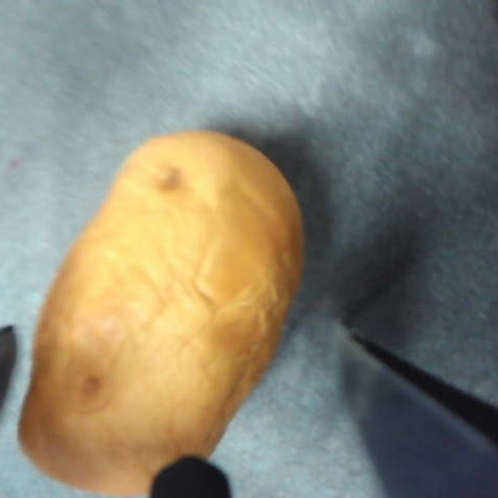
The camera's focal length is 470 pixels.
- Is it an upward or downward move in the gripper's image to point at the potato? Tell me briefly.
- Move up in the image.
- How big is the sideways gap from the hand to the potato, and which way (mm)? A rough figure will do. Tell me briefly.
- It's 3 mm to the left.
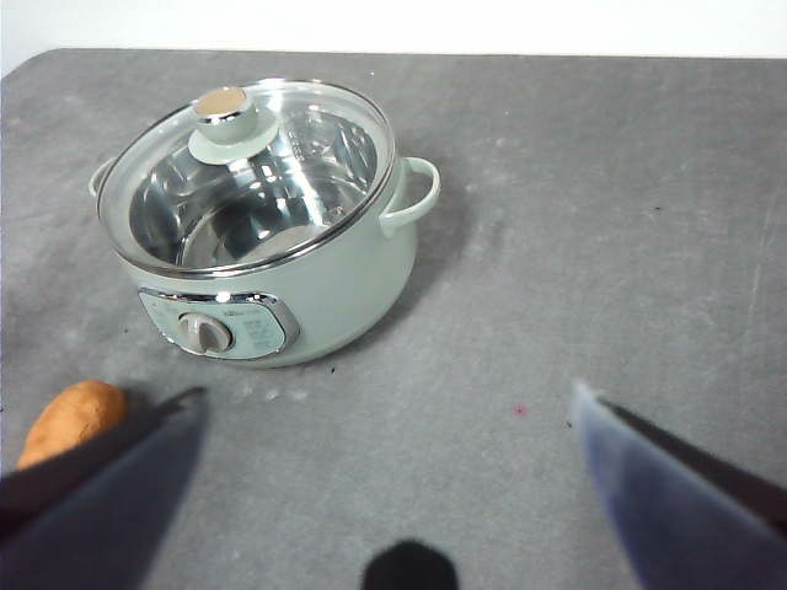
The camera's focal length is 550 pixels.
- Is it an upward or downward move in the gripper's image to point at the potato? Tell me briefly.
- Move down in the image.
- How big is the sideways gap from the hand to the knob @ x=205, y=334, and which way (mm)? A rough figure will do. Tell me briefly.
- It's 143 mm to the left.
